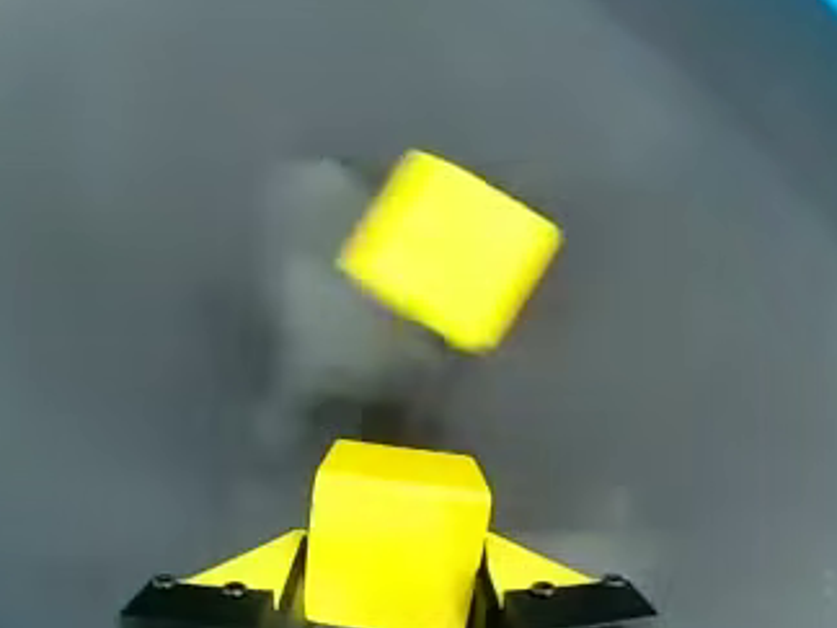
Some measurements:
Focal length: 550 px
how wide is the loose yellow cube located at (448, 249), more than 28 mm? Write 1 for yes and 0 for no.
1
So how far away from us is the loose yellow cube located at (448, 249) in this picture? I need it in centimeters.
11
